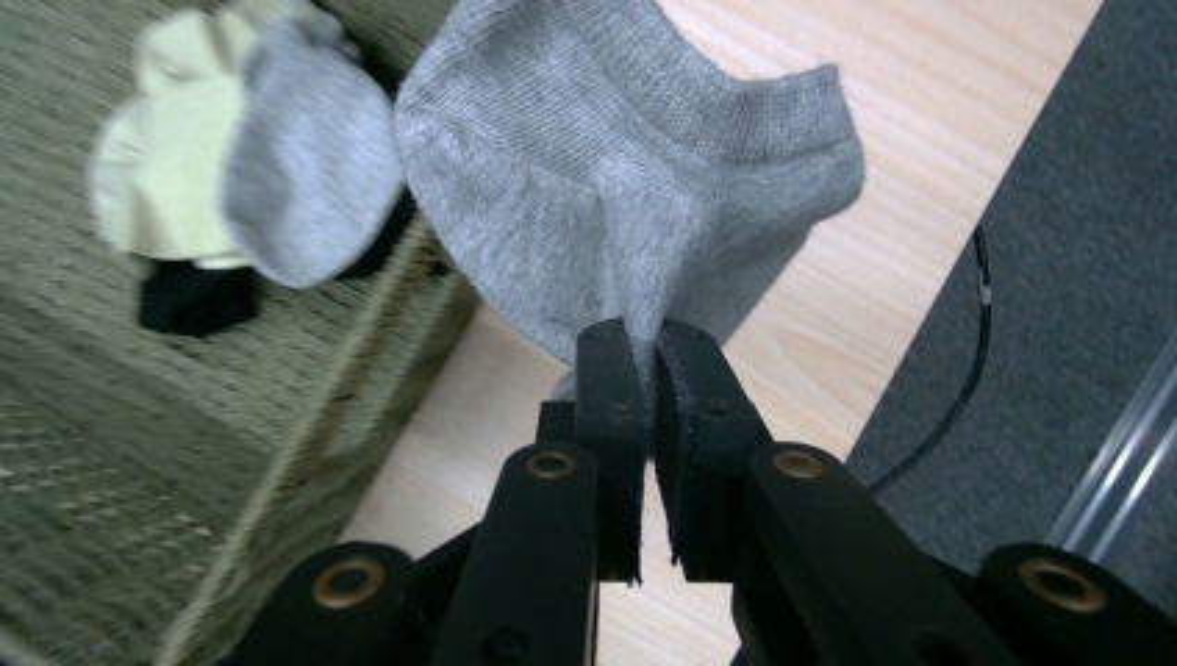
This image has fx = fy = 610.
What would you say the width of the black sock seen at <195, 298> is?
3.0 cm.

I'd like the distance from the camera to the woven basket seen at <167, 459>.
29.6 cm.

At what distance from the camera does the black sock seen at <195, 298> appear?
26.1 cm.

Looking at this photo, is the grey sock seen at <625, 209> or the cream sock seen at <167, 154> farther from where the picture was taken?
The cream sock.

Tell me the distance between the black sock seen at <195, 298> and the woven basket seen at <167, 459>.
9.3 cm.

